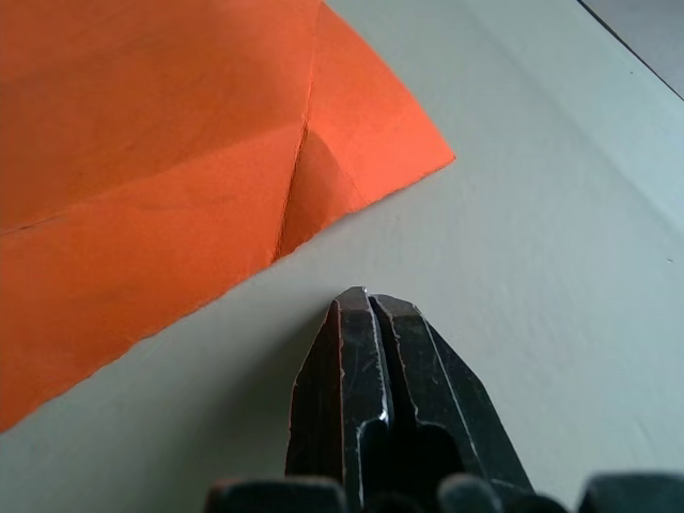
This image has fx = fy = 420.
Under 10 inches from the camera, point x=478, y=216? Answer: Yes.
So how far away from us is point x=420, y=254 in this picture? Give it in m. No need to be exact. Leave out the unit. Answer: 0.11
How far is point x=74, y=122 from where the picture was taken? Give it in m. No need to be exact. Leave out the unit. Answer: 0.10
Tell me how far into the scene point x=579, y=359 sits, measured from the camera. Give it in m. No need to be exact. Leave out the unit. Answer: 0.11
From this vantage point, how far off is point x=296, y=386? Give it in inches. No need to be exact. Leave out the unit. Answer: 3
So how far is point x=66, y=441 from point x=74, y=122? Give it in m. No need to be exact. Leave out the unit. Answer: 0.07
